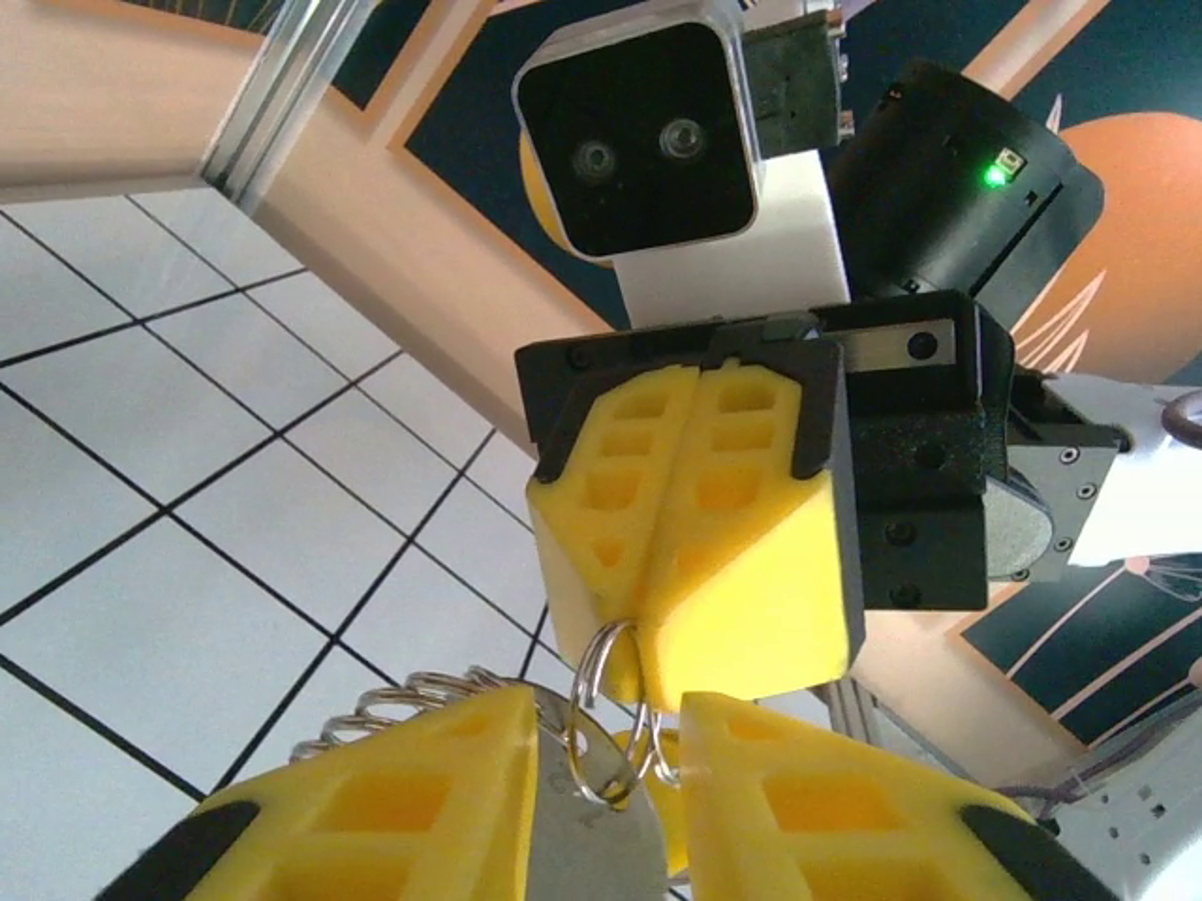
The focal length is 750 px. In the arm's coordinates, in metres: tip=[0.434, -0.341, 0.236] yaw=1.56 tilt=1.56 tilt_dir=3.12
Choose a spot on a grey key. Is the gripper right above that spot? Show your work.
Grey key: pixel (592, 847)
Going straight down, the gripper lands at: (569, 759)
Error right in the picture ≈ 0.010 m
Error up in the picture ≈ -0.005 m
Picture right, in the arm's axes = (cos(yaw), sin(yaw)) = (cos(1.56), sin(1.56)) = (0.011, 1.000)
Picture up, in the arm's axes = (-sin(yaw), cos(yaw)) = (-1.000, 0.011)
Move = error right × picture right + error up × picture up = 0.010 × (0.011, 1.000) + (-0.005) × (-1.000, 0.011) = (0.005, 0.010) m
Target = tip + move = (0.434, -0.341) + (0.005, 0.010) = (0.439, -0.331) m
Distance to move = √(0.005² + 0.010²) = 0.011 m
Lined up (within 0.02 m)? 0.011 < 0.02, so yes
